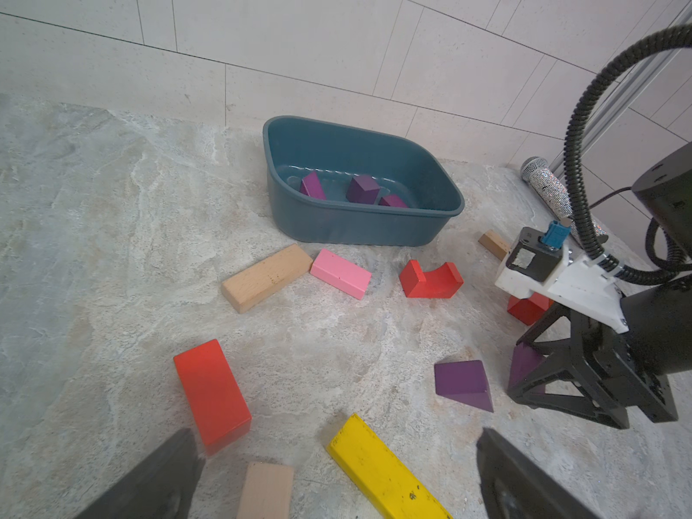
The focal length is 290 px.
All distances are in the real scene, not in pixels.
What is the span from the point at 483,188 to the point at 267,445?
56.5cm

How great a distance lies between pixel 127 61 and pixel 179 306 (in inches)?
13.21

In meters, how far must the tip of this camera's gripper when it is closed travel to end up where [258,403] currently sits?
0.147

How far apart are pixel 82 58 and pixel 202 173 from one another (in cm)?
19.5

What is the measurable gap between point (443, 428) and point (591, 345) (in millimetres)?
135

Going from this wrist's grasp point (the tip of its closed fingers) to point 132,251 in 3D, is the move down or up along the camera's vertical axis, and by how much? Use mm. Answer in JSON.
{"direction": "up", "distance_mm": 59}

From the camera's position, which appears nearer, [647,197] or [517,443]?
[647,197]

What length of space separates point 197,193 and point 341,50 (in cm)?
30.5

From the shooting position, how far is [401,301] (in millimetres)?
326

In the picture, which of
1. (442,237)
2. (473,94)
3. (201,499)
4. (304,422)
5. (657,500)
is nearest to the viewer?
(201,499)

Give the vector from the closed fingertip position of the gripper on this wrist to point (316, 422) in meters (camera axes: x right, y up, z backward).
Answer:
(-0.021, -0.065, -0.126)

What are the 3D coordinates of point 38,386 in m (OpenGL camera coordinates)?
(-0.198, -0.076, -0.182)

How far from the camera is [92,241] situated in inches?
10.13

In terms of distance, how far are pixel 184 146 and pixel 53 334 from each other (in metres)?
0.260

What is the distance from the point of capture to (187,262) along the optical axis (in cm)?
27.3

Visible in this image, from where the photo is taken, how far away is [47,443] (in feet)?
0.547

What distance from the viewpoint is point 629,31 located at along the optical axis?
0.560m

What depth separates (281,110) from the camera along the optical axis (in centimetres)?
47.4

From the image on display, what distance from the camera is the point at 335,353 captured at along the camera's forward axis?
0.262 meters

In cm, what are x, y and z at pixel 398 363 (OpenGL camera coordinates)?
(4.9, -9.3, -27.4)

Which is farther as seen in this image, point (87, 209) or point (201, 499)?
point (87, 209)

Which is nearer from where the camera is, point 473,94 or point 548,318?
point 548,318

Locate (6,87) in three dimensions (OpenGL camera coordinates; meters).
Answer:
(-0.405, 0.192, -0.344)

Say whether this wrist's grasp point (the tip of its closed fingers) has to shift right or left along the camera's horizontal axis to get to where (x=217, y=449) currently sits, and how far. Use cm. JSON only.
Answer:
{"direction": "left", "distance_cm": 8.3}

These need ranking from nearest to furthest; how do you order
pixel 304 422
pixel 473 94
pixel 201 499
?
pixel 201 499 < pixel 304 422 < pixel 473 94

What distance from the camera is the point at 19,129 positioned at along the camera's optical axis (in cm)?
31.8

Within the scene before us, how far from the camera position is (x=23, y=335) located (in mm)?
197
